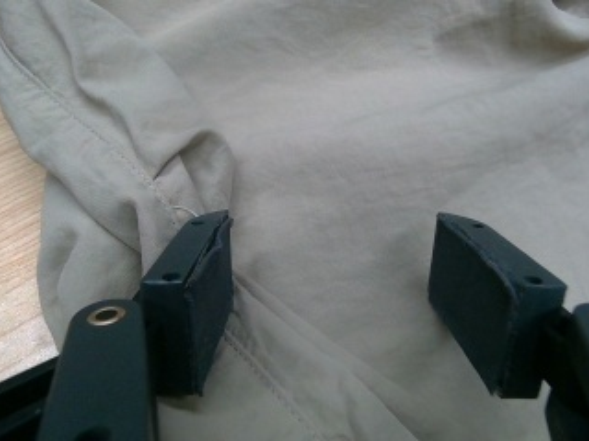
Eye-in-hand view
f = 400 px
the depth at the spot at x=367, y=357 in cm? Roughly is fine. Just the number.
10
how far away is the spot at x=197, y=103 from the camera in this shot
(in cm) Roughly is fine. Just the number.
13
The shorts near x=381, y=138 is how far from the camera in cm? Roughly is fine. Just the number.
12
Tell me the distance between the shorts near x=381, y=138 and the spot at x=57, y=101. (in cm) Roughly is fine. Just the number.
10
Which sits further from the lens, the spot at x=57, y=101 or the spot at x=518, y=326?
spot at x=57, y=101
